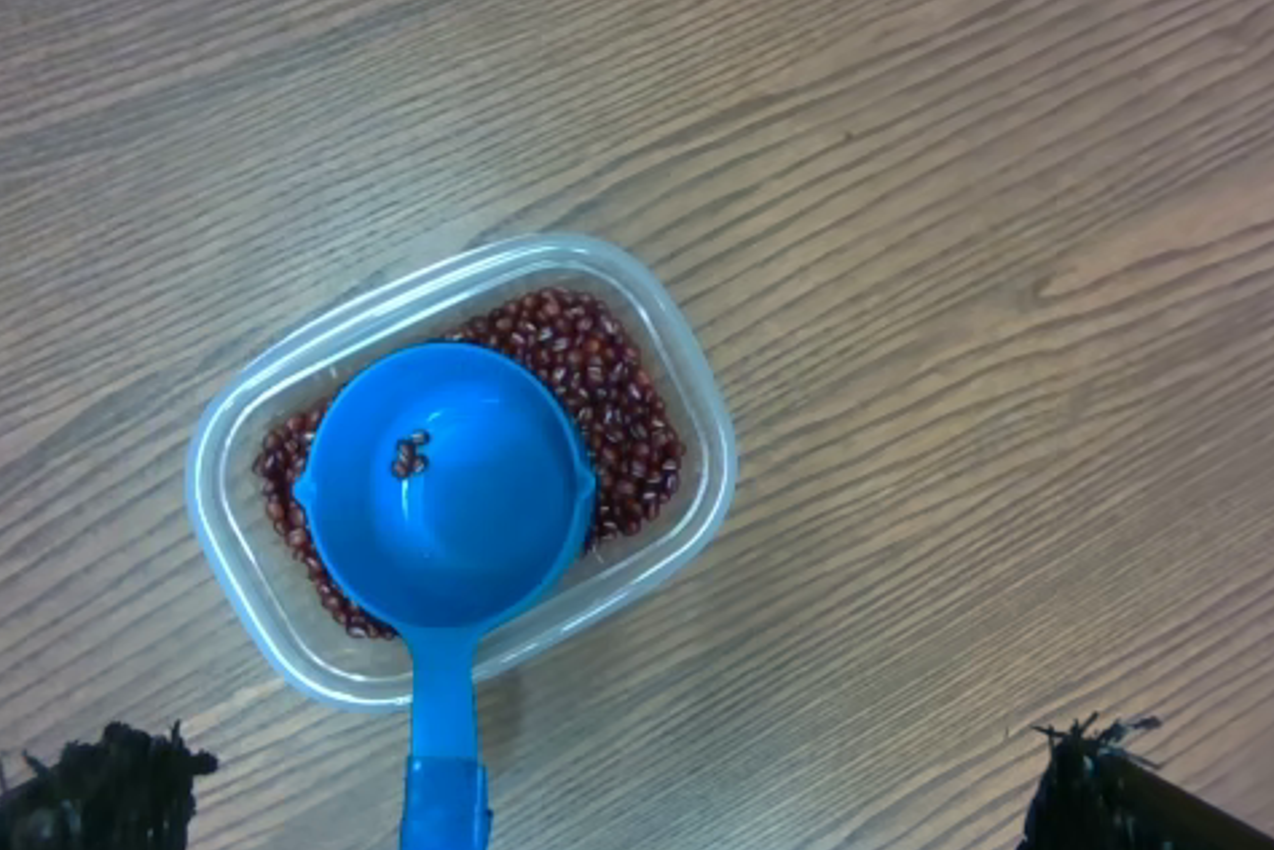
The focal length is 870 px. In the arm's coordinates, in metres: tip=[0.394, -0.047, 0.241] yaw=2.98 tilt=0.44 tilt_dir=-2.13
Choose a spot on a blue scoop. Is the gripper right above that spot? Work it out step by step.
Blue scoop: at (446, 542)
Going straight down, the gripper lands at: (519, 556)
Offset right in the image ≈ -0.022 m
Offset up in the image ≈ 0.004 m
Image right, in the arm's axes = (cos(yaw), sin(yaw)) = (cos(2.98), sin(2.98)) = (-0.987, 0.161)
Image up, in the arm's axes = (-sin(yaw), cos(yaw)) = (-0.161, -0.987)
Move = offset right * image right + offset up * image up = -0.022 * (-0.987, 0.161) + 0.004 * (-0.161, -0.987) = (0.021, -0.007) m
Goal = tip + move = (0.394, -0.047) + (0.021, -0.007) = (0.415, -0.054) m
Length of the move = sqrt(0.021^2 + (-0.007)^2) = 0.022 m
Lined up (within 0.02 m)? 0.022 >= 0.02, so no
